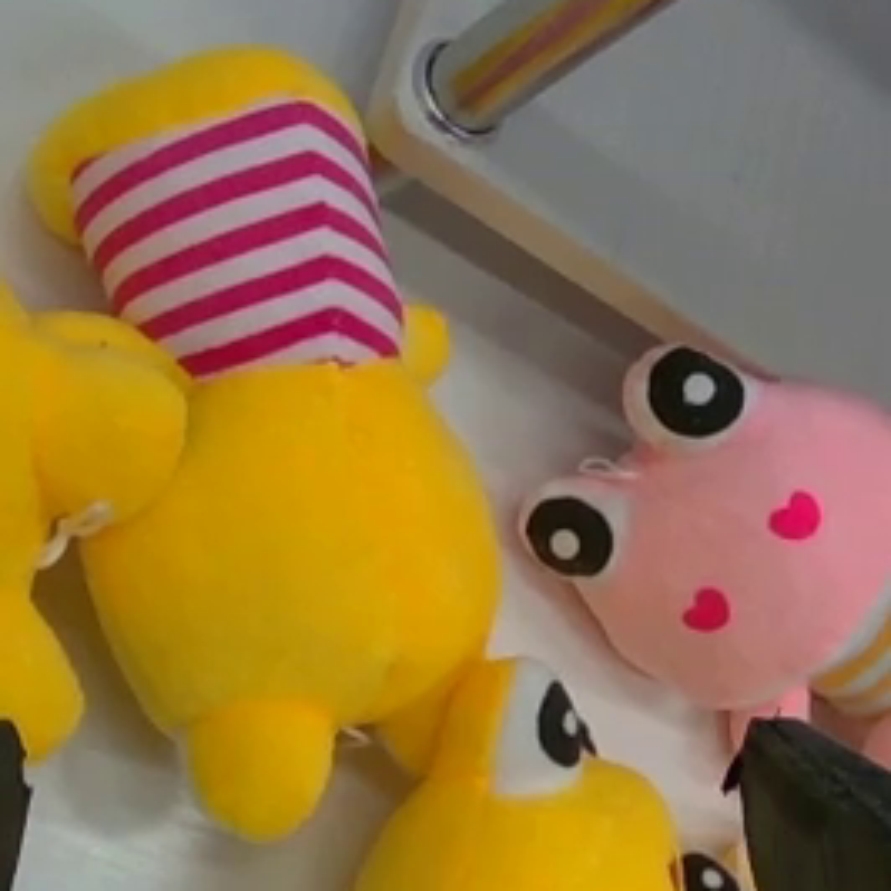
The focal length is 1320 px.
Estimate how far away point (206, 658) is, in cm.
30.3
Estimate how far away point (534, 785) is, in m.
0.33
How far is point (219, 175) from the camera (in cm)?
30.1
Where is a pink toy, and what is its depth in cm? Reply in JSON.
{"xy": [768, 554], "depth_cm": 38.7}
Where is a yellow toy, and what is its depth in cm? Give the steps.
Location: (299, 597)
Endpoints: (171, 67), (335, 734)
Span in pixels = sqrt((335 - 171)^2 + (734 - 67)^2) = 687 px
Physical span ≈ 16.3 cm
Distance = focal length * physical span / span in pixels = 1320 * 16.3 / 687 = 31.3 cm
